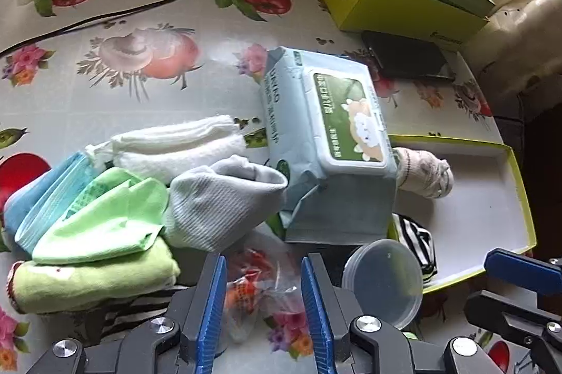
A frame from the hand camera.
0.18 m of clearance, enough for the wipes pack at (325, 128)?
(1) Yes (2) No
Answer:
1
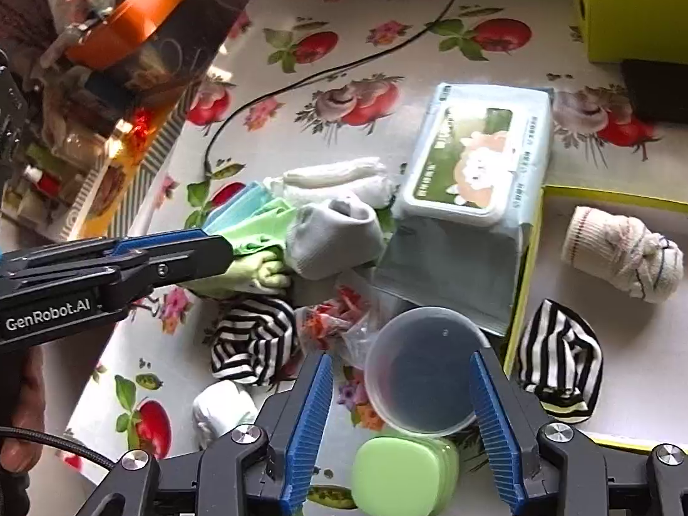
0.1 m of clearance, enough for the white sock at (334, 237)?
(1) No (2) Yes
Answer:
2
